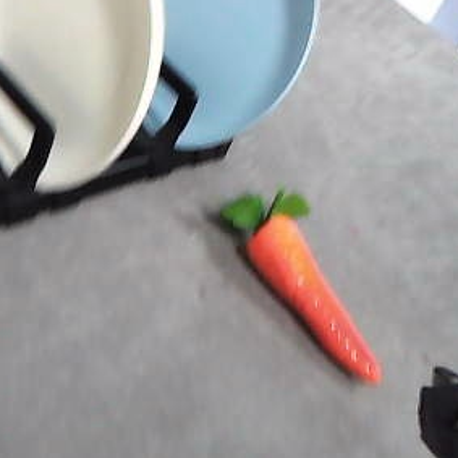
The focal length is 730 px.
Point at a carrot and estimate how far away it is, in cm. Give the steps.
Location: (277, 250)
Opposite edges: (257, 196), (368, 381)
Span in the image = √((368 - 257)² + (381 - 196)²) = 216 px
Real span ≈ 16.9 cm
Depth = focal length × real span / span in the image = 730 × 16.9 / 216 = 57.1 cm
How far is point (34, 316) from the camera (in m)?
0.47
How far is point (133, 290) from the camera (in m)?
0.51
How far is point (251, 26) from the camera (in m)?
0.59
